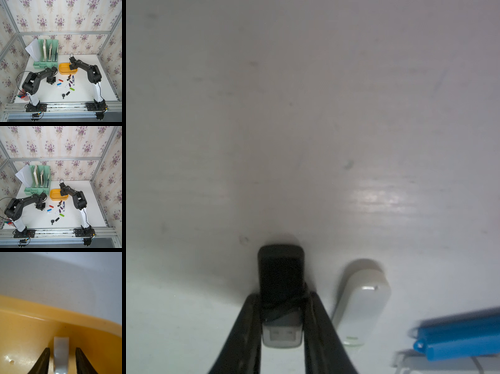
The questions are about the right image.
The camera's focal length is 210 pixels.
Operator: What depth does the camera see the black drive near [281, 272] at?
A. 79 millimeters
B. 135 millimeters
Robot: A.
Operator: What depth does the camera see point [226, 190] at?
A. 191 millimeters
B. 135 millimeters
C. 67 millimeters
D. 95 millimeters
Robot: C.
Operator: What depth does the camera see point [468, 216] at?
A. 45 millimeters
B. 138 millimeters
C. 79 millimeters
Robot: C.
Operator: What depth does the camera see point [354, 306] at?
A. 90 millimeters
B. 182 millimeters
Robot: A.
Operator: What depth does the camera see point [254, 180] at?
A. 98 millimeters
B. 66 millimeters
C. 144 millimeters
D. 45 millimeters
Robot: B.
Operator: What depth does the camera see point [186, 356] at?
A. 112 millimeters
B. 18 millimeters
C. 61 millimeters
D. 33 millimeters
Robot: A.
